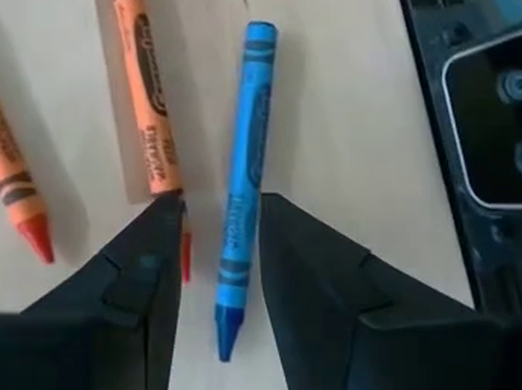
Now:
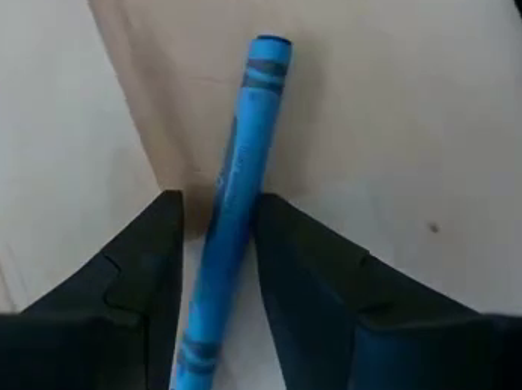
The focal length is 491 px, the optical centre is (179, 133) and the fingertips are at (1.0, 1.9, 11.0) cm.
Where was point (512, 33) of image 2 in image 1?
[411, 94]
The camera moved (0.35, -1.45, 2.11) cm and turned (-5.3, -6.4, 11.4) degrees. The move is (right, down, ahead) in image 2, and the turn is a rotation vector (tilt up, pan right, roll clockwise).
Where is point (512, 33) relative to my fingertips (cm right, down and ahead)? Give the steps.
Same point in image 1: (411, 94)
Lens distortion: small
With the camera's turn undone = (411, 94) rotated by (5.3, 6.4, -11.4) degrees = (468, -10)
Disparity in x = 468 - 512 = -44 px
Pixels from centre = 468 - 179 = 289 px
Depth = (focal length * move right - pixels from centre * move ahead) / disparity = (491 * 0.35 - 289 * 2.11) / (-44) = (171.85 - 609.79) / (-44) = -437.94 / (-44) = 10.0 cm
Right of the camera = (x - centre x) * depth / focal length = (512 - 179) * 10.0 / 491 = 6.8 cm
Down from the camera = (y - centre y) * depth / focal length = (33 - 133) * 10.0 / 491 = -2.0 cm
From the fingertips = (right, down, depth) - fingertips = (6.8, -2.0, 10.0) - (1.0, 1.9, 11.0) = (5.8, -3.9, -1.0) cm
Is that point where the fingertips would close? no
